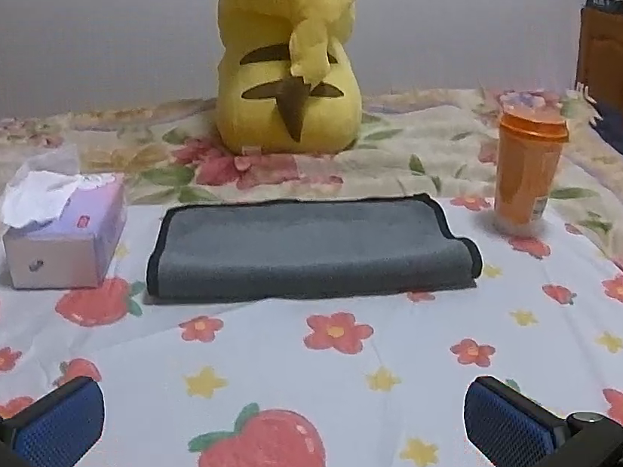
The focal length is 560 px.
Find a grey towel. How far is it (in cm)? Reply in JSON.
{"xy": [310, 247], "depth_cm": 52.3}
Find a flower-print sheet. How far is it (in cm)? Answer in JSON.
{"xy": [283, 379], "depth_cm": 38.2}
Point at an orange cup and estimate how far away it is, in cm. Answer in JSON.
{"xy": [529, 172], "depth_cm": 55.0}
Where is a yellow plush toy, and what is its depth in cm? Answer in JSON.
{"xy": [291, 32], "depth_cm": 76.7}
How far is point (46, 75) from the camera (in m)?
1.669
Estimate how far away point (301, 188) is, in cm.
72.7
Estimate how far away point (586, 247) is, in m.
0.568
